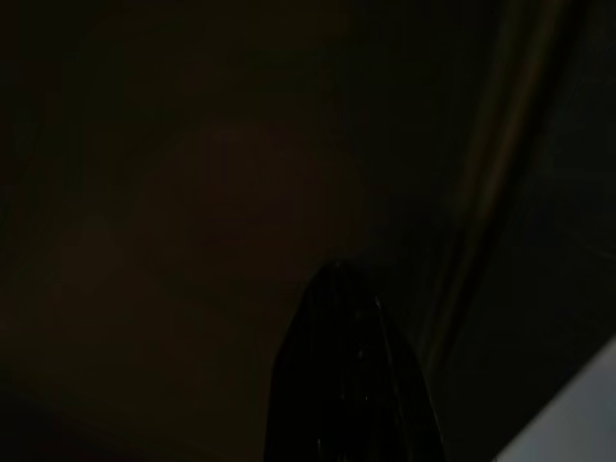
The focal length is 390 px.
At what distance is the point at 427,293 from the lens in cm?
10.4

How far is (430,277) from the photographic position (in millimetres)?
102

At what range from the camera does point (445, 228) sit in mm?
95

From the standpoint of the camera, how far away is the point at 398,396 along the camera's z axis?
6.8 centimetres
